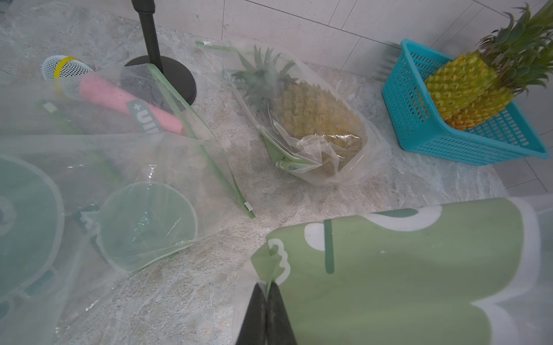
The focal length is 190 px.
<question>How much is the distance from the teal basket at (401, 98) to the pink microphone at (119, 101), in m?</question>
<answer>0.547 m</answer>
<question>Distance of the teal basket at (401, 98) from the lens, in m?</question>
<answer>0.445 m</answer>
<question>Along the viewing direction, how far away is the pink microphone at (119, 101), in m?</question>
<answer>0.263 m</answer>
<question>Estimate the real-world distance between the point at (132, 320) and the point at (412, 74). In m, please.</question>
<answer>0.592 m</answer>
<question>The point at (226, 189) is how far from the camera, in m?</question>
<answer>0.285 m</answer>
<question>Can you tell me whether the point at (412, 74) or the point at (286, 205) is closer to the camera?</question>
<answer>The point at (286, 205)</answer>
